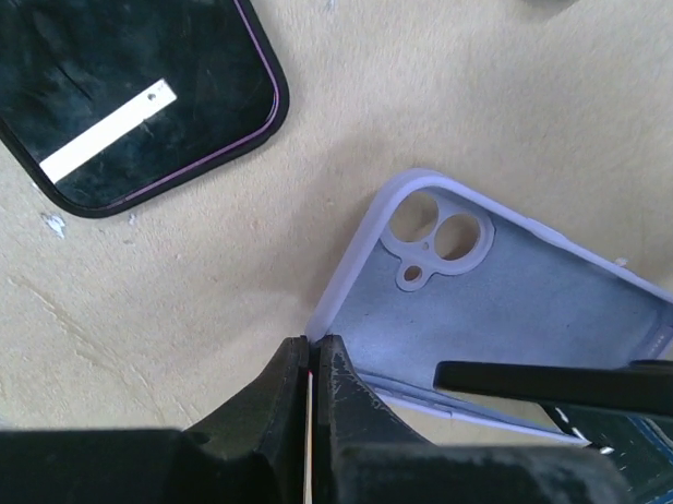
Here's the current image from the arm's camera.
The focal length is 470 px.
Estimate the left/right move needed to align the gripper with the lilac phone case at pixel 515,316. 7.5 centimeters right
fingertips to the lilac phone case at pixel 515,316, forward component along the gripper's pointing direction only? approx. 2.5 centimeters
